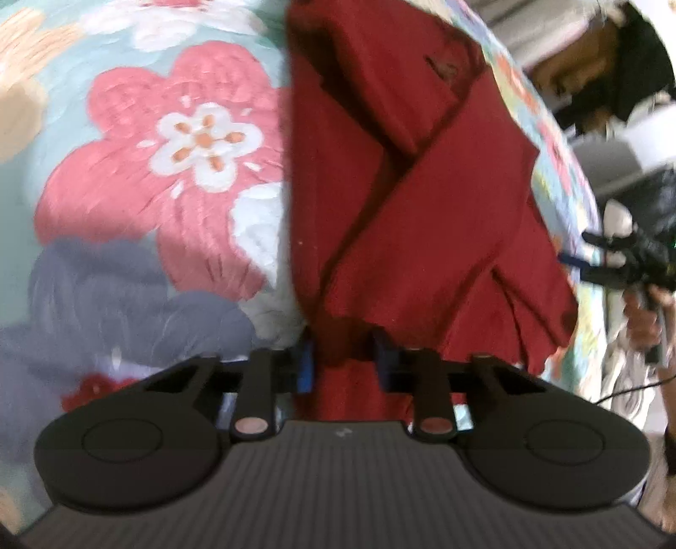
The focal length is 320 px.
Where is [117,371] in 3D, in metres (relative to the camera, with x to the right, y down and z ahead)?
(-0.092, 0.045, 0.100)

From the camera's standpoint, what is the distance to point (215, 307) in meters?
0.13

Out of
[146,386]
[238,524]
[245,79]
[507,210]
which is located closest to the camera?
[238,524]

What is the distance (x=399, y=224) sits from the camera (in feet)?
0.57

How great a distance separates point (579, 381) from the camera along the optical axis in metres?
0.34

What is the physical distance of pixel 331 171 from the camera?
16.6cm

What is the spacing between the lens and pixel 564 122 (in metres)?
0.84

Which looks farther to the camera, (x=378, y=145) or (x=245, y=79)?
(x=378, y=145)

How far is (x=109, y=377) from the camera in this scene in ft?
0.32

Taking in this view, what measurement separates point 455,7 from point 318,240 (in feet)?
2.19

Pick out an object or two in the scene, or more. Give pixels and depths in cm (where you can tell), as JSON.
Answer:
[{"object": "rack", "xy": [625, 63]}, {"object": "flowered quilt", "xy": [161, 161], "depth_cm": 12.5}, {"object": "dark red shirt", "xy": [406, 182], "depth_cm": 17.9}]

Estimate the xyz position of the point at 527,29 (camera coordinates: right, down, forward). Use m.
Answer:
(0.603, -0.755, 0.666)

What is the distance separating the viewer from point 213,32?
151mm

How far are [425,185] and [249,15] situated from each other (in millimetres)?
178

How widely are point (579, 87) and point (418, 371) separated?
121.1cm

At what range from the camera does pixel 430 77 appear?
22.3 cm

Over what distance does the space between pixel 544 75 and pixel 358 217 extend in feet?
3.61

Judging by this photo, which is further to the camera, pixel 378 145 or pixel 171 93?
pixel 378 145
